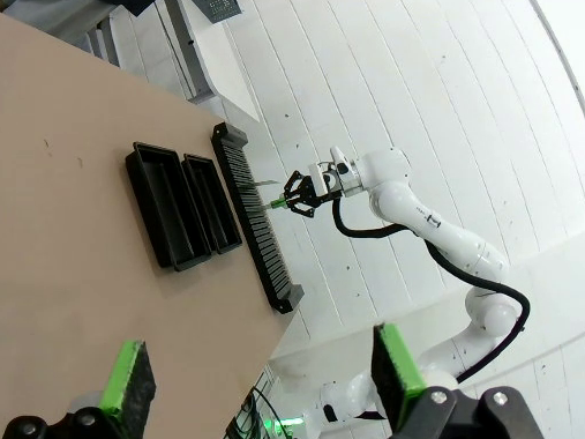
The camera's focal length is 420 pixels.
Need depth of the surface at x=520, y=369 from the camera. ~6.3 feet
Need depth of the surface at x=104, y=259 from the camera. ~1.4 feet
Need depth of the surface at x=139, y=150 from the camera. ~1.8 feet
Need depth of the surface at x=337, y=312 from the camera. ~7.0 feet
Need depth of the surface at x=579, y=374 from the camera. ~6.1 feet
